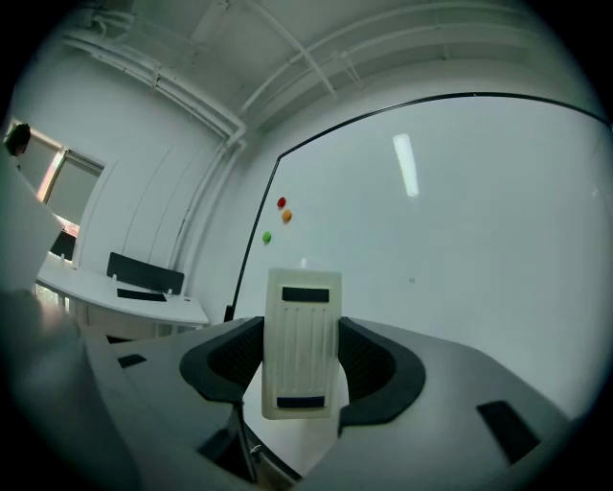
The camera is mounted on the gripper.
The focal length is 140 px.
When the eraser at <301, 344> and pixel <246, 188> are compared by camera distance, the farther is pixel <246, 188>.
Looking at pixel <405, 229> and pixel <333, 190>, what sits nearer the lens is pixel <405, 229>.
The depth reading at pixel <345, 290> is 0.204 meters.
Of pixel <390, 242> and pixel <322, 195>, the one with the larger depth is pixel <322, 195>.
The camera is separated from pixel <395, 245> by 0.178 meters.
